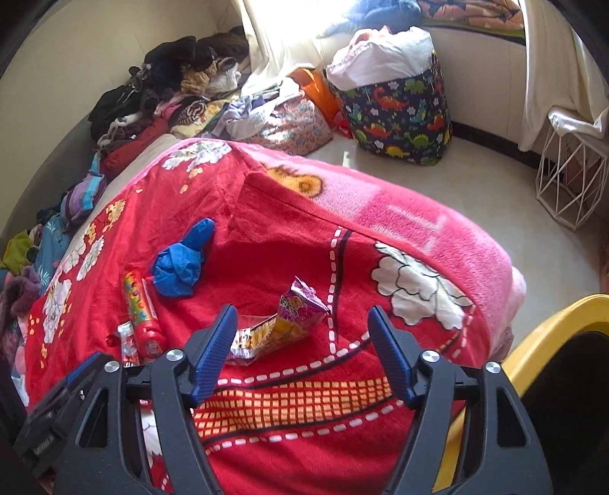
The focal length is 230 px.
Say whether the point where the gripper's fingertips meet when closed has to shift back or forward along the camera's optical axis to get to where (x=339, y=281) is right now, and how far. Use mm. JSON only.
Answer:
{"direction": "forward", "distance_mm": 28}

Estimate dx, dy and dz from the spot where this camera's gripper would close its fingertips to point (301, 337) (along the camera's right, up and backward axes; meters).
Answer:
(-0.002, -0.019, -0.011)

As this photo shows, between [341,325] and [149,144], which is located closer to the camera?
[341,325]

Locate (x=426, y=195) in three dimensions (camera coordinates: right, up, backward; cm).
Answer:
(50.4, 22.2, -83.9)

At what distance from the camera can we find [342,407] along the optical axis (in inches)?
4.25

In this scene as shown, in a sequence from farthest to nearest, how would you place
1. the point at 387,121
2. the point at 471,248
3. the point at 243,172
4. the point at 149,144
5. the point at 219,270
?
the point at 149,144, the point at 387,121, the point at 243,172, the point at 219,270, the point at 471,248

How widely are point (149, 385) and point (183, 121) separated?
1622 millimetres

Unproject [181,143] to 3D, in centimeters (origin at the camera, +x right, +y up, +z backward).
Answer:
(-37.4, 32.7, -59.7)

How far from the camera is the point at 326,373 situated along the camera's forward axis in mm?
124

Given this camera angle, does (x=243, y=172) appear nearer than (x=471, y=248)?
No

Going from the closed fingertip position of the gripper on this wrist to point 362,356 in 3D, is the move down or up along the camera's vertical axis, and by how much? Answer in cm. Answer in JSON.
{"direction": "down", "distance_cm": 2.6}

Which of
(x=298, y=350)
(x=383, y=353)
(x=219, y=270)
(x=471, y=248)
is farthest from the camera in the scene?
(x=219, y=270)

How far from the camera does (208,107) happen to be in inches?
49.41

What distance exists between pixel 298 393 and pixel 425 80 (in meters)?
1.010

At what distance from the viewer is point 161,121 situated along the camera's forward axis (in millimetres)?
1175

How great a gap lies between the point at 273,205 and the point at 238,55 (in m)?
1.658

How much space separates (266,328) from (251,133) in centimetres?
118.9

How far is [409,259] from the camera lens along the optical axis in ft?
0.469

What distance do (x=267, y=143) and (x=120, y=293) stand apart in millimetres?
1087

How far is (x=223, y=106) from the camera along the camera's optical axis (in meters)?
1.271

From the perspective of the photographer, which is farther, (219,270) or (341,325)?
(219,270)

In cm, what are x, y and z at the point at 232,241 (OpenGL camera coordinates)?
(-6.0, 0.7, -19.1)

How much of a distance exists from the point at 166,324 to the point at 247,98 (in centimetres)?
135.5

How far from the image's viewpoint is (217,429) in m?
0.111

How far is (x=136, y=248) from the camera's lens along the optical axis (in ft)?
0.835

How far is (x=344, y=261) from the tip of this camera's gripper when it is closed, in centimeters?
4.7

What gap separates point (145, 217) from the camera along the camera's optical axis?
0.303 meters
